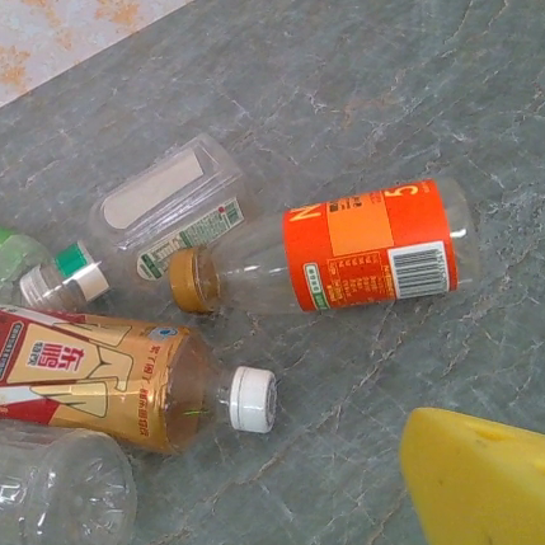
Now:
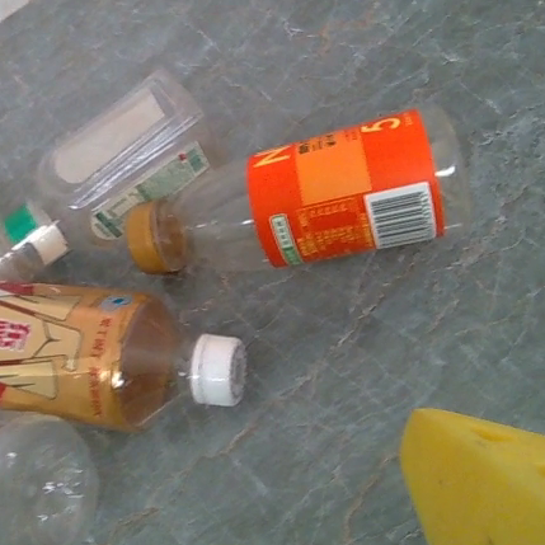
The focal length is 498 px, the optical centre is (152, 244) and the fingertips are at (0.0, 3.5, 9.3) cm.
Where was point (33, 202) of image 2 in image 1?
[82, 242]
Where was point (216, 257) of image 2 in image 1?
[248, 300]
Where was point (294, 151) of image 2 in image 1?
[325, 209]
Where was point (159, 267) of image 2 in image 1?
[197, 306]
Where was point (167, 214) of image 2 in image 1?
[206, 259]
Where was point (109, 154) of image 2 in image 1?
[153, 203]
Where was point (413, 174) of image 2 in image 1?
[430, 234]
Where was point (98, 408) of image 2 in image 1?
[144, 427]
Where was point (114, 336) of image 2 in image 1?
[163, 361]
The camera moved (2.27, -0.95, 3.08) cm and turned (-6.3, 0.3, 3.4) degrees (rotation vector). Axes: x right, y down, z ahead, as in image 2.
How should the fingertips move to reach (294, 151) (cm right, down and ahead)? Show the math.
Same point in image 1: (325, 209)
Lens distortion: small
Without the rotation = (325, 209) rotated by (6.3, -0.3, -3.4) degrees = (321, 143)
Parallax in x = 321 - 294 = 27 px
Pixels from centre = 321 - 152 = 169 px
Depth = (focal length * move right - pixels from centre * move ahead) / parallax = (498 * 2.27 - 169 * 3.08) / 27 = (1130.46 - 520.52) / 27 = 609.94 / 27 = 22.6 cm
Right of the camera = (x - centre x) * depth / focal length = (294 - 152) * 22.6 / 498 = 6.4 cm
Down from the camera = (y - centre y) * depth / focal length = (151 - 244) * 22.6 / 498 = -4.2 cm
From the fingertips = (right, down, depth) - fingertips = (6.4, -4.2, 22.6) - (0.0, 3.5, 9.3) = (6.4, -7.7, 13.3) cm
Between the fingers? no
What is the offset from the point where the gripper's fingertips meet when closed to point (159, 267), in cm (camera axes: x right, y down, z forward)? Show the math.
Same point in image 1: (197, 306)
Lens distortion: small
Without the rotation = (197, 306) rotated by (6.3, -0.3, -3.4) degrees = (196, 248)
Parallax in x = 196 - 159 = 37 px
Pixels from centre = 196 - 152 = 44 px
Depth = (focal length * move right - pixels from centre * move ahead) / parallax = (498 * 2.27 - 44 * 3.08) / 37 = (1130.46 - 135.52) / 37 = 994.94 / 37 = 26.9 cm
Right of the camera = (x - centre x) * depth / focal length = (159 - 152) * 26.9 / 498 = 0.4 cm
Down from the camera = (y - centre y) * depth / focal length = (267 - 244) * 26.9 / 498 = 1.2 cm
From the fingertips = (right, down, depth) - fingertips = (0.4, 1.2, 26.9) - (0.0, 3.5, 9.3) = (0.4, -2.3, 17.6) cm
Between the fingers? no
